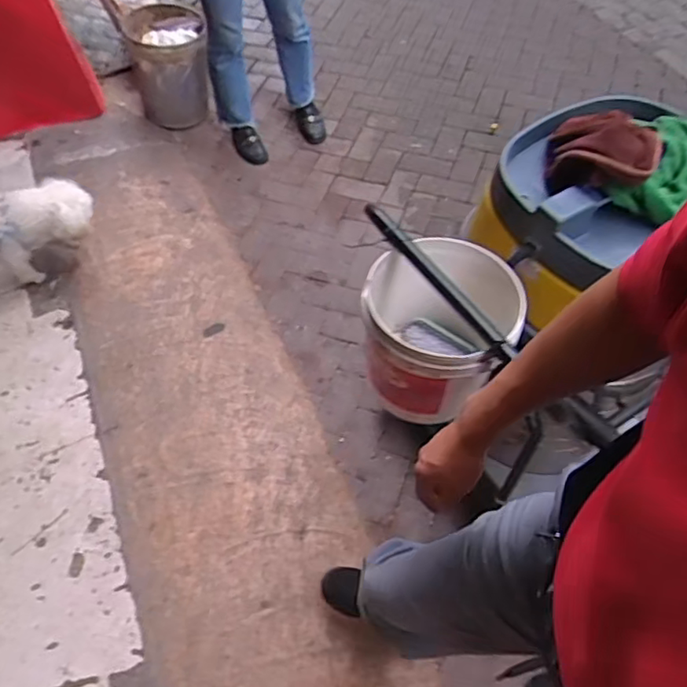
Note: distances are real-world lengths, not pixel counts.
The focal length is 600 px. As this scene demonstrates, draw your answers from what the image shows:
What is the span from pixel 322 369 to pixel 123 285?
2.361 ft

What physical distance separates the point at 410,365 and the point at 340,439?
3.031 feet

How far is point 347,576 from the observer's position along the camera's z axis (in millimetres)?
1373

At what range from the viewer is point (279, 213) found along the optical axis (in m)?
2.310

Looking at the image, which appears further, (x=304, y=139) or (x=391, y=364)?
(x=304, y=139)

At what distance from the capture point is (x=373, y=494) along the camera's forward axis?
1.663 meters

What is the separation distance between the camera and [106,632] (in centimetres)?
135.3

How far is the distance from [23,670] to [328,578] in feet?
2.279

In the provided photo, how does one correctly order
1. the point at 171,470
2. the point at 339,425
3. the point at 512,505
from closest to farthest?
1. the point at 512,505
2. the point at 171,470
3. the point at 339,425

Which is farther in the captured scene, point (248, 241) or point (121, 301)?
point (248, 241)

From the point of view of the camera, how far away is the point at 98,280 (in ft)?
6.513

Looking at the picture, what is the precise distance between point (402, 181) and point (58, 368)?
4.824ft

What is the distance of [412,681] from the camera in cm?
138.7

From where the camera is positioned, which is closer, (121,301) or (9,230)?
(9,230)

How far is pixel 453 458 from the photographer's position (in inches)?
27.05

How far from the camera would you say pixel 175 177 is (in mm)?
2321

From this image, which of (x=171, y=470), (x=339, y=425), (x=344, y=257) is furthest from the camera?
(x=344, y=257)

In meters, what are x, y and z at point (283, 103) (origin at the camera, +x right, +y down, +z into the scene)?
(-0.261, -1.044, 2.620)

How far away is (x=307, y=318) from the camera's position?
2.012 meters

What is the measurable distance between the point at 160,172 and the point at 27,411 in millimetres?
1099

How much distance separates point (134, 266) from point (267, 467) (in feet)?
2.862

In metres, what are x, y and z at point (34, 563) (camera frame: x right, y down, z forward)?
(-0.741, 0.528, 1.448)

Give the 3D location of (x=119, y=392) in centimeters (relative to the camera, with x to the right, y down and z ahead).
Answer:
(-63.4, 13.9, 171.0)
